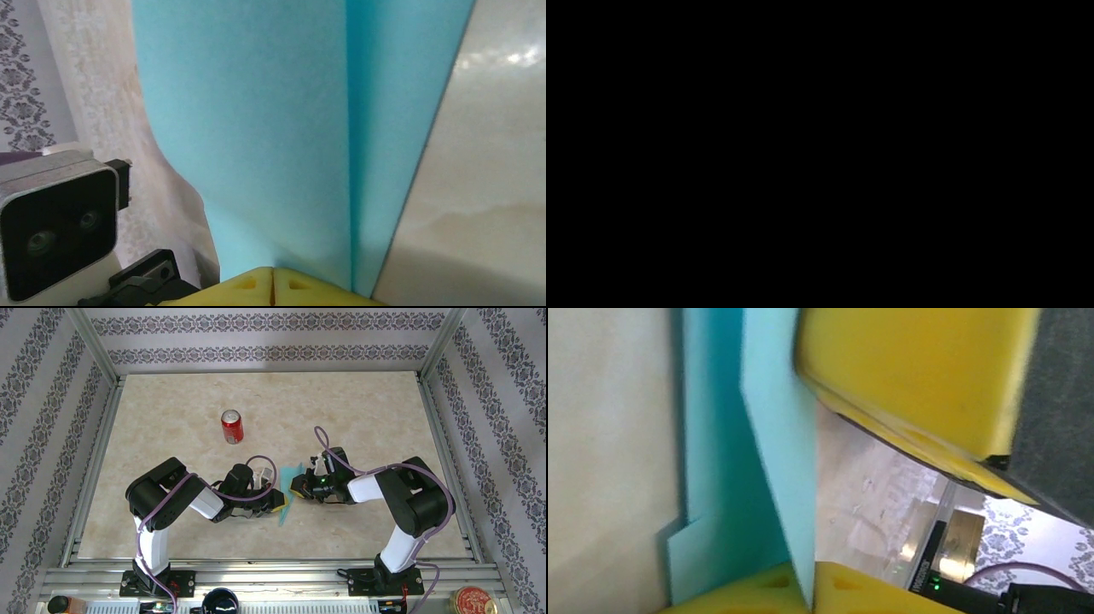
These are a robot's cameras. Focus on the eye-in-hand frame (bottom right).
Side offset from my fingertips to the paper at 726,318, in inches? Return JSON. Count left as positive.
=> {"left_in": 0.5}
